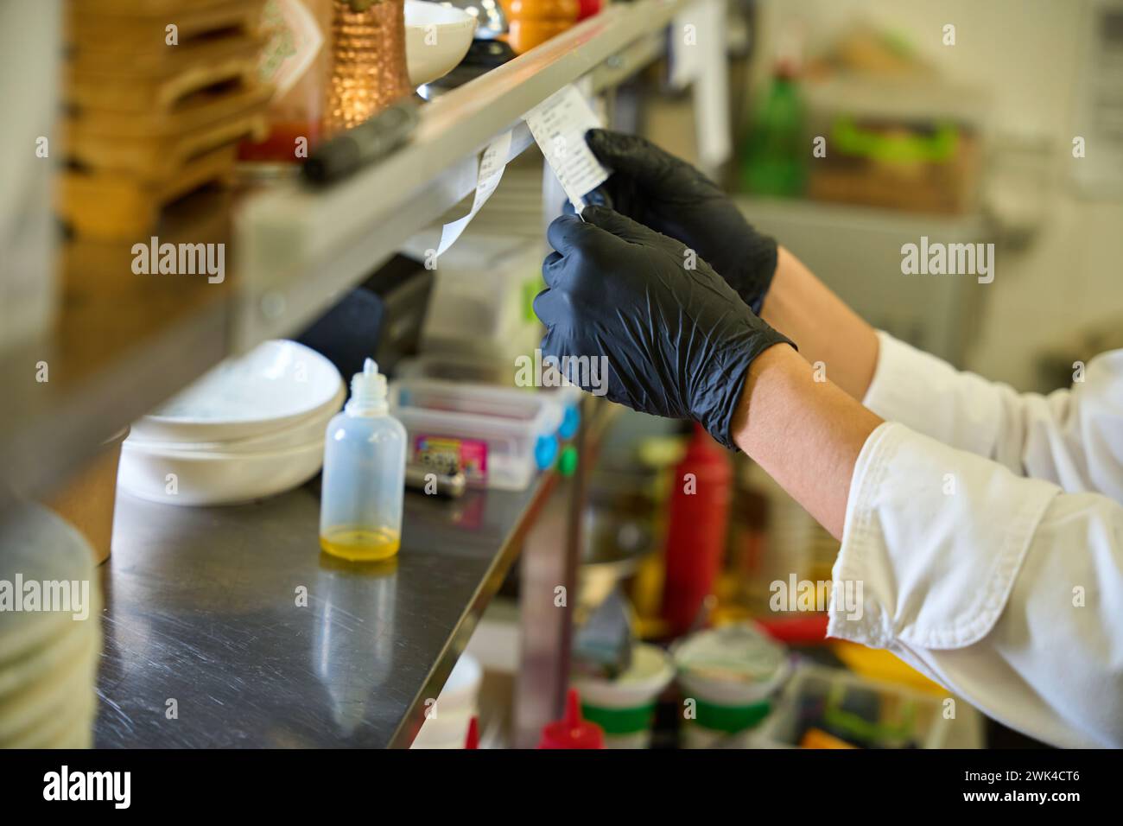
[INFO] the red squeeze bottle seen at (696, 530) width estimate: 0.2 ft
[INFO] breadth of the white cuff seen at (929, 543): 0.4 ft
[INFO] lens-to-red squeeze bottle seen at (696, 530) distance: 6.3 ft
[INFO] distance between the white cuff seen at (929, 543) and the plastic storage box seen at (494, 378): 1.5 ft
